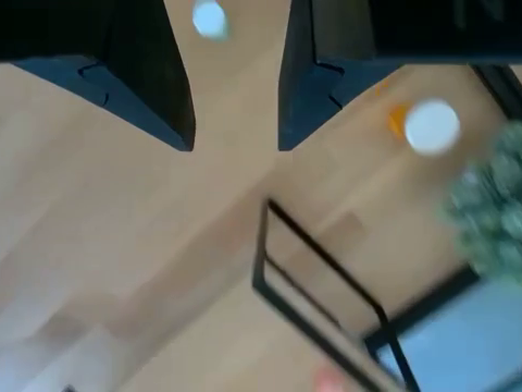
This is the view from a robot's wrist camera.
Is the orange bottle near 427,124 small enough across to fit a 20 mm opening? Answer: No
